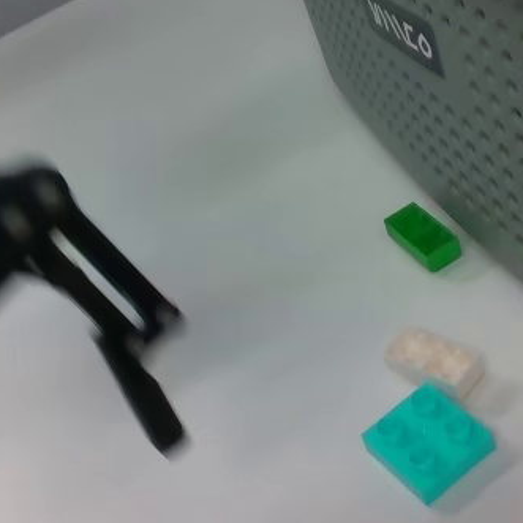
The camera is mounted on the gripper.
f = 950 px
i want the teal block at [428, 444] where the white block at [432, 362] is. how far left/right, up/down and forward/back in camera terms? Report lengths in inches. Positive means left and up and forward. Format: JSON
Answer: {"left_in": -0.3, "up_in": 0.9, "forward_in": 1.1}
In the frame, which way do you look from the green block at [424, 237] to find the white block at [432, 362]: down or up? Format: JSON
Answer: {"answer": "down"}
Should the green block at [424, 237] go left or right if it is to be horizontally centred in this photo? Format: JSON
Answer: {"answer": "left"}
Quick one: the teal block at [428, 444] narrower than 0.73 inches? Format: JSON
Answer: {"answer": false}
